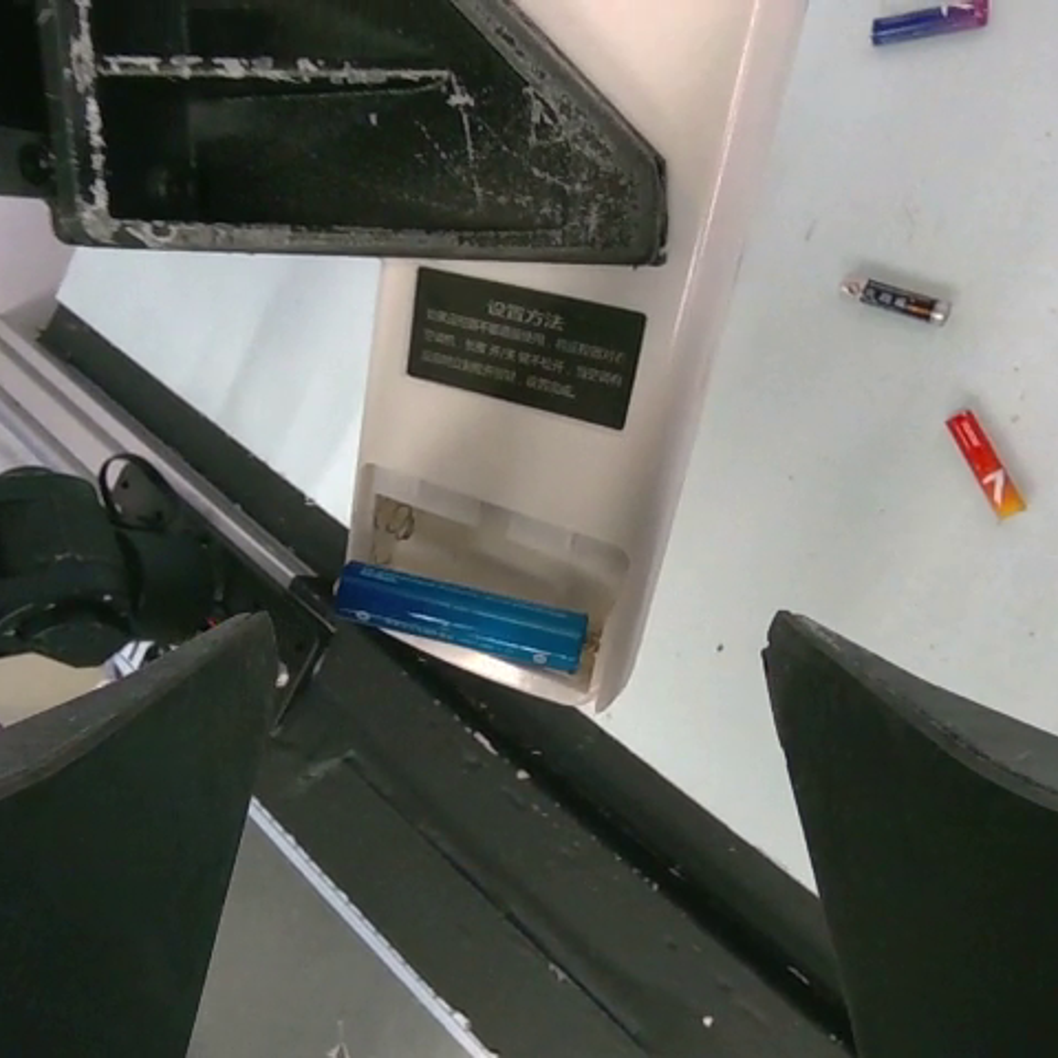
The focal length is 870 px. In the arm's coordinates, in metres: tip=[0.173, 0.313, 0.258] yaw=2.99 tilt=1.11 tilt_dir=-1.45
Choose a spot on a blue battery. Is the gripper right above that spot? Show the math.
Blue battery: at (375, 596)
Going straight down, the gripper lands at: (518, 631)
Offset right in the picture ~ -0.021 m
Offset up in the picture ~ 0.007 m
Picture right, in the arm's axes = (cos(yaw), sin(yaw)) = (cos(2.99), sin(2.99)) = (-0.989, 0.151)
Picture up, in the arm's axes = (-sin(yaw), cos(yaw)) = (-0.151, -0.989)
Move = offset right * picture right + offset up * picture up = -0.021 * (-0.989, 0.151) + 0.007 * (-0.151, -0.989) = (0.020, -0.010) m
Goal = tip + move = (0.173, 0.313) + (0.020, -0.010) = (0.193, 0.303) m
Length of the move = sqrt(0.020**2 + (-0.010)**2) = 0.022 m
Lined up (within 0.02 m)? 0.022 >= 0.02, so no
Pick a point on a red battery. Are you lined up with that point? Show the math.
Red battery: at (992, 479)
Going straight down, the gripper lands at: (518, 631)
Offset right in the picture ~ 0.073 m
Offset up in the picture ~ 0.062 m
Picture right, in the arm's axes = (cos(yaw), sin(yaw)) = (cos(2.99), sin(2.99)) = (-0.989, 0.151)
Picture up, in the arm's axes = (-sin(yaw), cos(yaw)) = (-0.151, -0.989)
Move = offset right * picture right + offset up * picture up = 0.073 * (-0.989, 0.151) + 0.062 * (-0.151, -0.989) = (-0.082, -0.050) m
Goal = tip + move = (0.173, 0.313) + (-0.082, -0.050) = (0.091, 0.263) m
Length of the move = sqrt((-0.082)**2 + (-0.050)**2) = 0.096 m
Lined up (within 0.02 m)? 0.096 >= 0.02, so no
